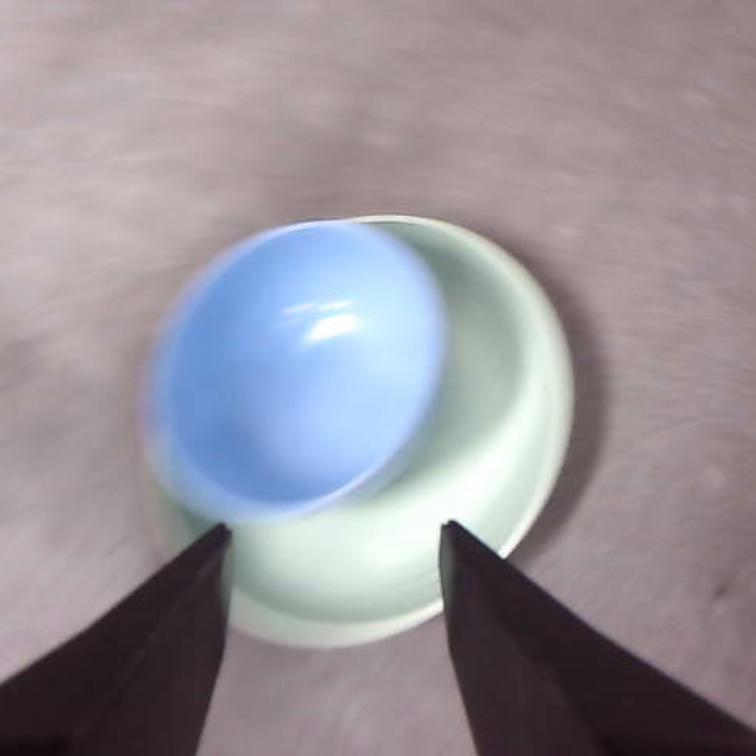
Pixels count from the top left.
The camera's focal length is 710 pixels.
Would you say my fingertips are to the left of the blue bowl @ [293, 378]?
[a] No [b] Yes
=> a
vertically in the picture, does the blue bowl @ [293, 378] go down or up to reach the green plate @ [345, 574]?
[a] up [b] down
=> b
